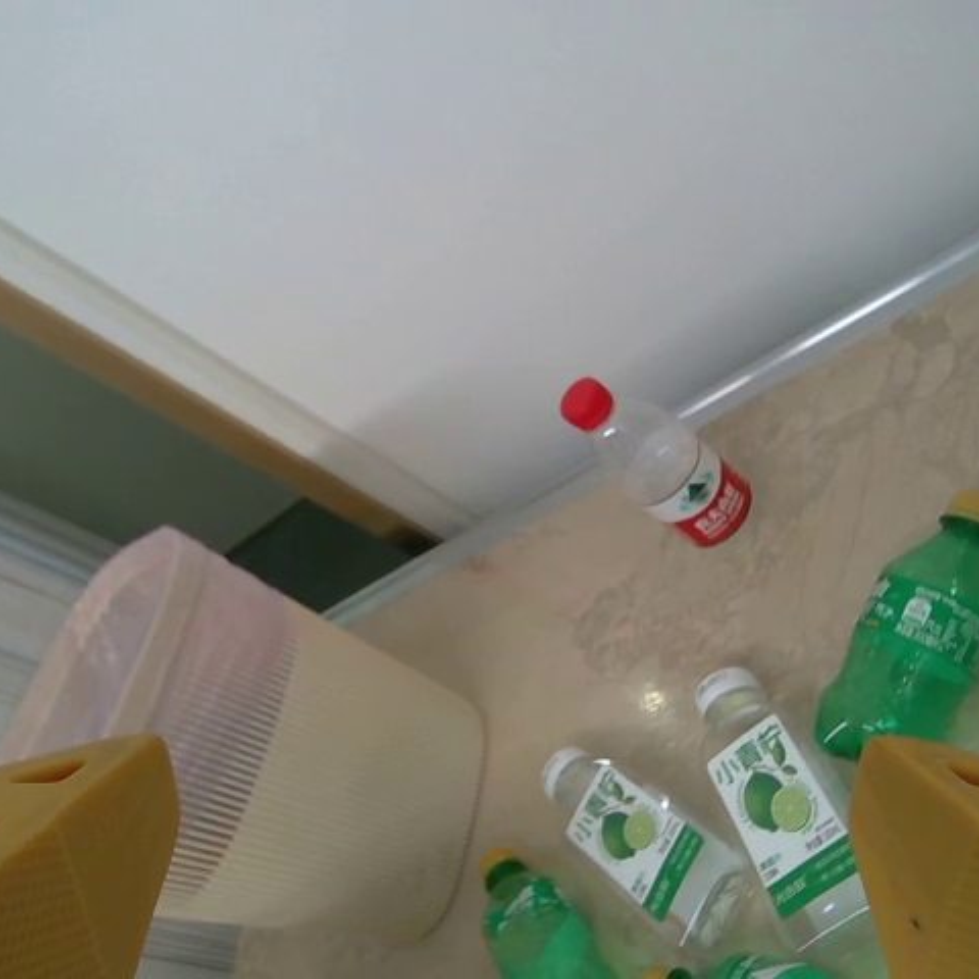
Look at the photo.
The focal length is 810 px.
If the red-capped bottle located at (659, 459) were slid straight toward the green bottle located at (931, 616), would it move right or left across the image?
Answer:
right
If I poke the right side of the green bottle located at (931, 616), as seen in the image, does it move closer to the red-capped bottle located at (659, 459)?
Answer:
yes
